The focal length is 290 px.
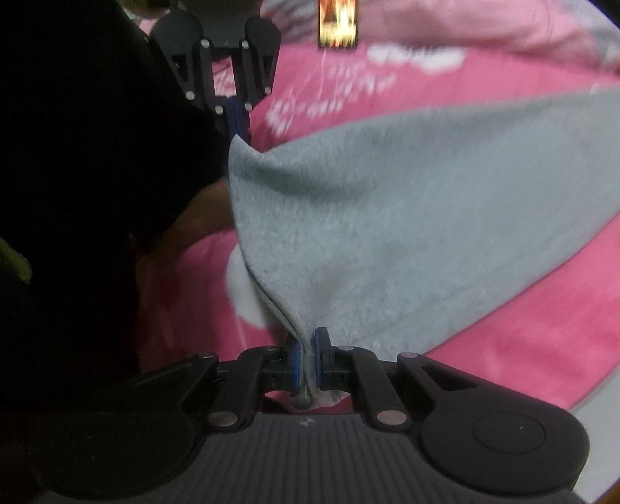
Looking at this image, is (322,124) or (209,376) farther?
(322,124)

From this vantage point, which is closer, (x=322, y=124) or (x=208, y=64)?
(x=208, y=64)

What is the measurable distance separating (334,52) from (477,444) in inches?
23.01

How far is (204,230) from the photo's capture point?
0.339 meters

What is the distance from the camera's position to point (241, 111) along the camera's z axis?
22.8 cm

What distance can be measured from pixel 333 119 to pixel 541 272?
0.307 m

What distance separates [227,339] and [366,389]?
229 millimetres

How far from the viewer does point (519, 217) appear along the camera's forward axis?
0.686ft

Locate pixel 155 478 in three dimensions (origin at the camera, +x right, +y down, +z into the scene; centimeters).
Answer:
(-2.7, 3.8, 3.7)

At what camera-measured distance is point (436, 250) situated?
0.211 m

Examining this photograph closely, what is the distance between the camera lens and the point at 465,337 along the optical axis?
20.9 cm

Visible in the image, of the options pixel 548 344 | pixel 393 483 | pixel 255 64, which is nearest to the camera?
pixel 393 483

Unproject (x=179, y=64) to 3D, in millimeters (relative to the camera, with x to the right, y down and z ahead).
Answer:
(-106, -169, 179)

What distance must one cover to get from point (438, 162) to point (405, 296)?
0.131 meters

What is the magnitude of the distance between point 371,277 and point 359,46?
470 millimetres

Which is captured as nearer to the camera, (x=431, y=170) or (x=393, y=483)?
(x=393, y=483)

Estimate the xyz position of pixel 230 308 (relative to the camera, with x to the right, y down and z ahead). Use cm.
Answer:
(-7.9, 4.0, 28.9)

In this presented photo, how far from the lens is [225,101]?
0.217 metres

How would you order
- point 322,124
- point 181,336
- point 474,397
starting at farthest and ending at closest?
1. point 322,124
2. point 181,336
3. point 474,397

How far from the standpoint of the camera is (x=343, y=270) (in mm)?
217

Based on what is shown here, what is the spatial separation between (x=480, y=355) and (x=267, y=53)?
0.333m

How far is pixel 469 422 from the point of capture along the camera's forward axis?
52mm

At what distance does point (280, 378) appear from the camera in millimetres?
90
